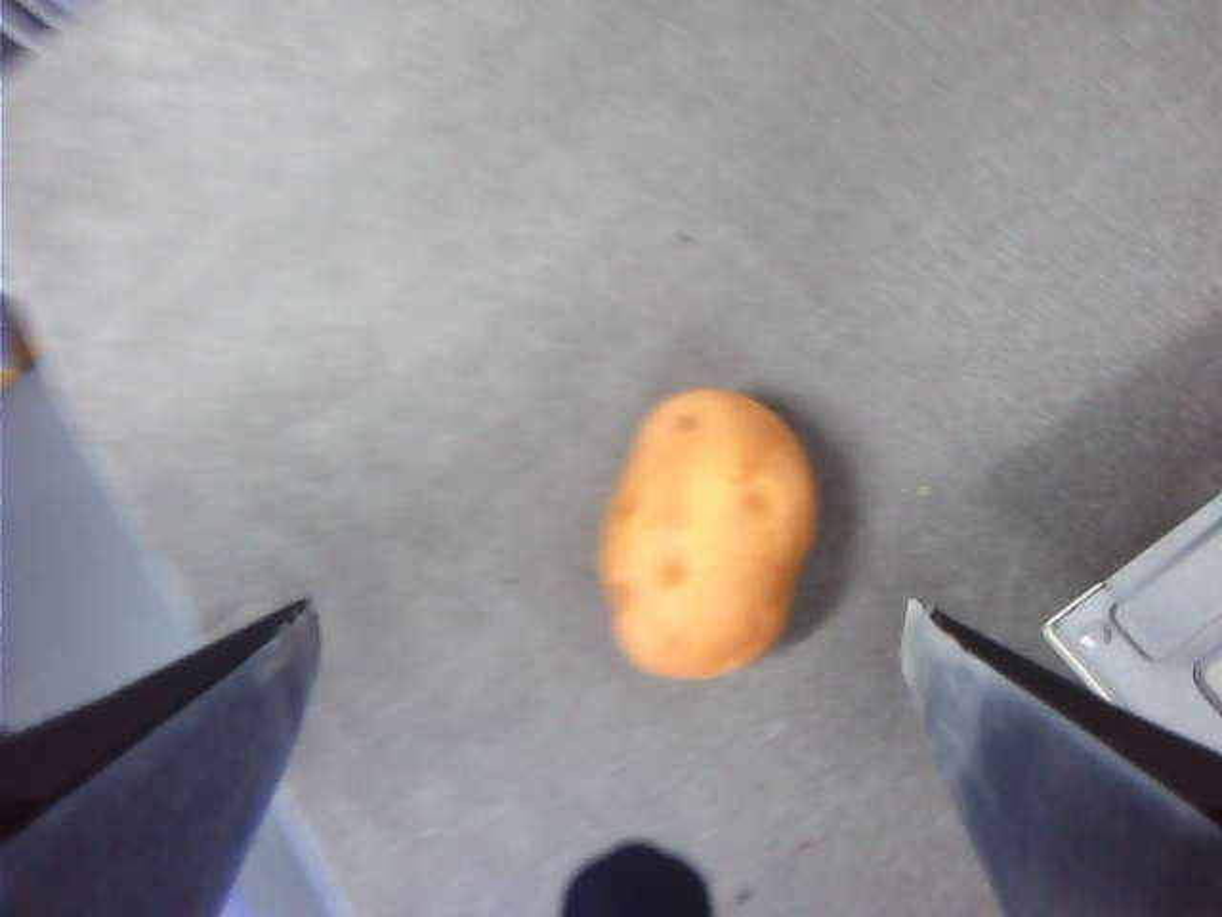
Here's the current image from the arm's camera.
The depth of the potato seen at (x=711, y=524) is 25 cm.
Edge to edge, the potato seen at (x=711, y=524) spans 6 cm.
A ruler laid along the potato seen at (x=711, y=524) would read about 9 cm.
